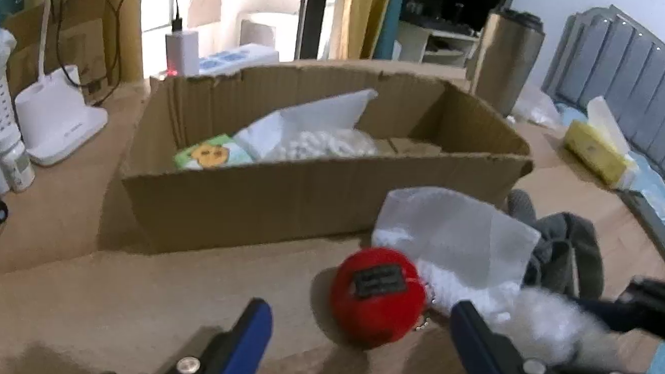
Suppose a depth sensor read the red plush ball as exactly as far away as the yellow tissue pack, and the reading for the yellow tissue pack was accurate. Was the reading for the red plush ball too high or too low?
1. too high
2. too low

1

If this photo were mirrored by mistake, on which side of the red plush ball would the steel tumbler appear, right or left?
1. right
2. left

2

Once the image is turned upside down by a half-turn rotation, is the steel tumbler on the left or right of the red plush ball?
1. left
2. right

1

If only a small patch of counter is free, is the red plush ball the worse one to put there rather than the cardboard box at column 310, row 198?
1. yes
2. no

2

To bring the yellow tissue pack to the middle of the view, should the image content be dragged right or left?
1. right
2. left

2

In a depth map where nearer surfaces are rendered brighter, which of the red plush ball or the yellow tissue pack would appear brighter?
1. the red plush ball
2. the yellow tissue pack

1

